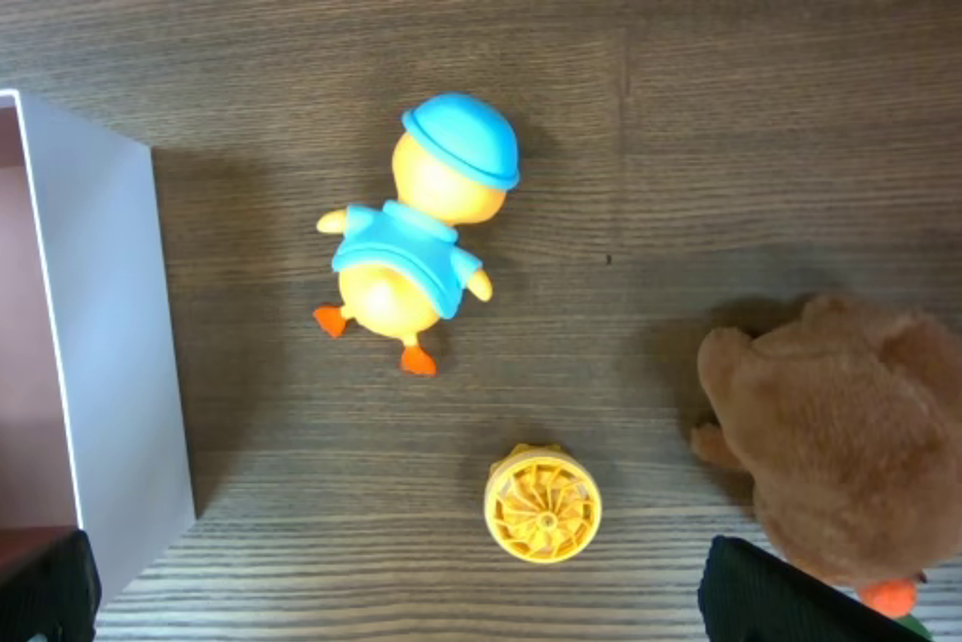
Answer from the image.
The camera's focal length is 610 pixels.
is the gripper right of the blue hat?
No
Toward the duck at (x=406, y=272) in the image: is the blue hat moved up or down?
down
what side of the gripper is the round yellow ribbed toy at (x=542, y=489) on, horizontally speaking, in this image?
right
